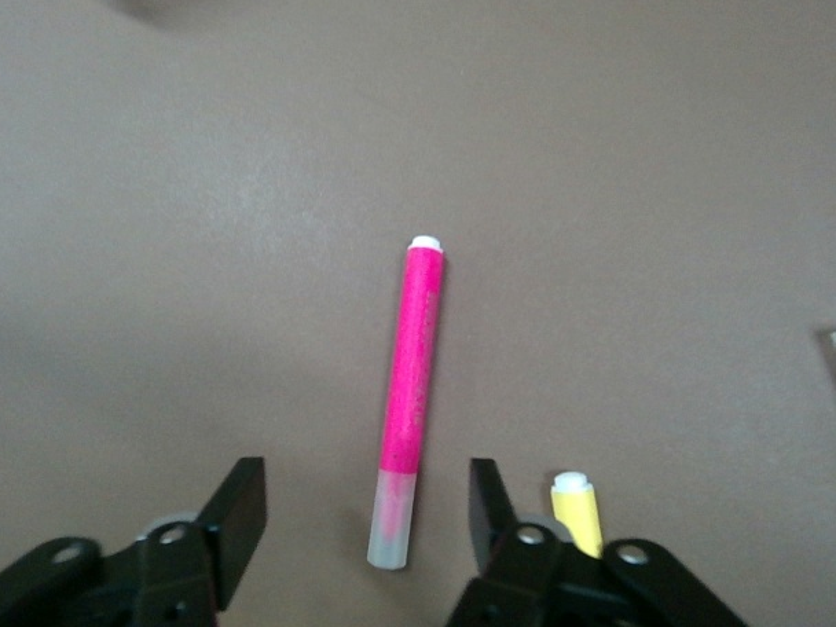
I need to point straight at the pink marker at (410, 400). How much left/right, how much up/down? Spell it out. one centimetre right, two centimetres up
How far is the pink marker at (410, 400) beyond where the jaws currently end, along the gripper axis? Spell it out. five centimetres
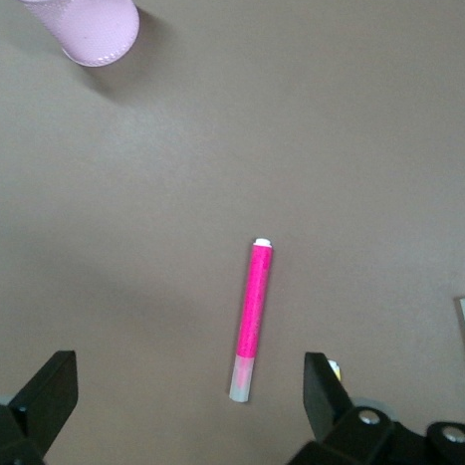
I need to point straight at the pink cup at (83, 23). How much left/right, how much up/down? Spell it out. nine centimetres left, twenty-one centimetres up
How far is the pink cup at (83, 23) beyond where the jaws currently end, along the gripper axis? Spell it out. sixteen centimetres
